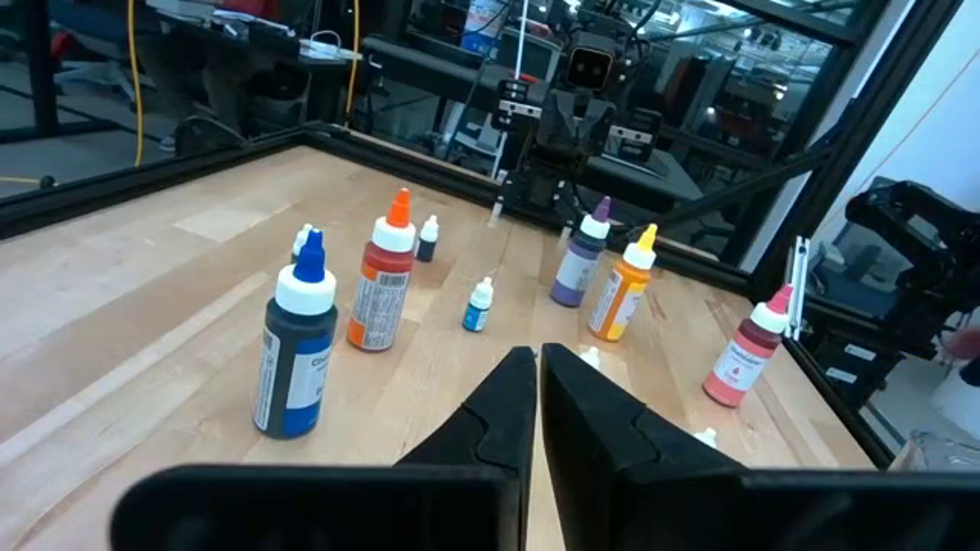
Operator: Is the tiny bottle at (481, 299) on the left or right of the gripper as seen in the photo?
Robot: left
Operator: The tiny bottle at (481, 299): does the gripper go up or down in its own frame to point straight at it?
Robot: down
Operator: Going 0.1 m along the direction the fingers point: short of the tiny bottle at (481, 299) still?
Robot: yes
